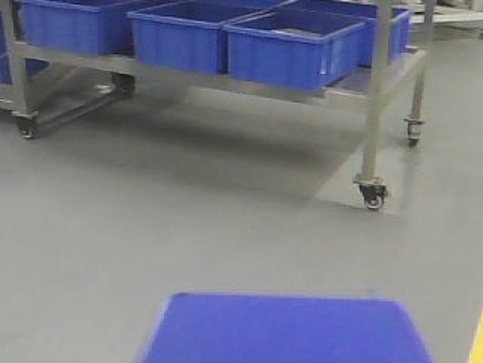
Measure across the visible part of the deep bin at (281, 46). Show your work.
Actual size ~ 43.8 cm
Edge pixels: (229, 40), (358, 57)
Size in the image = sqrt((358 - 229)**2 + (57 - 40)**2) = 130 px
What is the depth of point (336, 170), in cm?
272.3
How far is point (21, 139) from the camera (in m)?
2.976
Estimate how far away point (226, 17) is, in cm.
280.0
